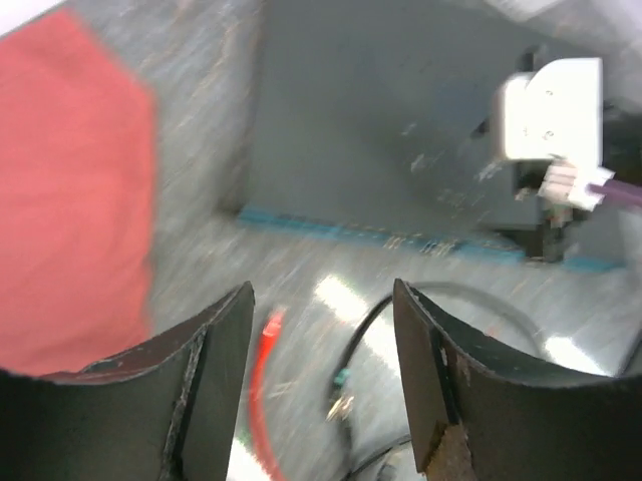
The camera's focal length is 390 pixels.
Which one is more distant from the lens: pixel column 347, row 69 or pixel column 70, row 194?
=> pixel column 347, row 69
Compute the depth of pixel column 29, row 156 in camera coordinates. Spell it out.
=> thirty-three centimetres
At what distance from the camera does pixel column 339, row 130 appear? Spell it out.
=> thirty-eight centimetres
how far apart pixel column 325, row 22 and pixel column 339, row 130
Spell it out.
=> twelve centimetres
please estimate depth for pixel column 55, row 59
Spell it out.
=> thirty-five centimetres
